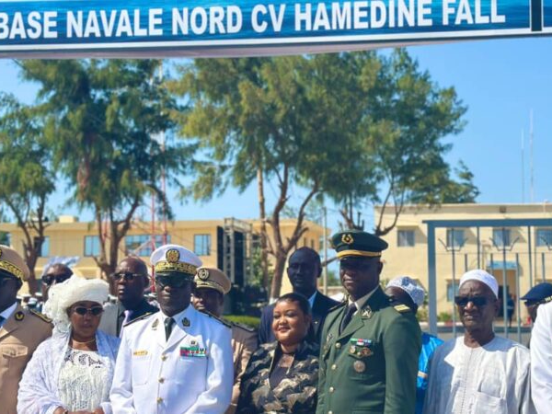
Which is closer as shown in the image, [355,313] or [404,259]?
[355,313]

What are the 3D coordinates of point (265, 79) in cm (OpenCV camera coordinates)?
(-27, -319, 2095)

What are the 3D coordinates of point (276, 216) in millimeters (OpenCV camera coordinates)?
(11, 245, 21267)

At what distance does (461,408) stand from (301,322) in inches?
37.6

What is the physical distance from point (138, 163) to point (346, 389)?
18.4 meters

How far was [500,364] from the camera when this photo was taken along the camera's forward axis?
14.3 ft

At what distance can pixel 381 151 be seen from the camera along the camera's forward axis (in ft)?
74.1

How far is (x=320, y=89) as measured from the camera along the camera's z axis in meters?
20.9

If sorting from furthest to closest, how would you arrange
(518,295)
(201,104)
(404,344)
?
(201,104) > (518,295) > (404,344)

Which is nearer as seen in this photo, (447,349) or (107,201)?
(447,349)

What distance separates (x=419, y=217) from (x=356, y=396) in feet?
99.9

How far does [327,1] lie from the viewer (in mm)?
7247

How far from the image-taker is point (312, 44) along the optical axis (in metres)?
7.30

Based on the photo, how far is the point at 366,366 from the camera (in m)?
4.22

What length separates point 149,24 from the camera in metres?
7.42

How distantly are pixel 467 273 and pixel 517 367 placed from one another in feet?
1.90

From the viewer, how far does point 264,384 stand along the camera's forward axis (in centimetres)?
461

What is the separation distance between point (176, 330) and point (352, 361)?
1.08 m

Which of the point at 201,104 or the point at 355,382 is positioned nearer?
the point at 355,382

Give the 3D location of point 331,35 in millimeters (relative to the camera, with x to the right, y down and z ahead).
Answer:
(482, -1486, 7255)

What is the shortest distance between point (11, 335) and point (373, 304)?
2.28 metres

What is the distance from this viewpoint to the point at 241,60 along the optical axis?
2134 cm

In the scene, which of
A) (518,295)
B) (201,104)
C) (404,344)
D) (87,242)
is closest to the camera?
(404,344)
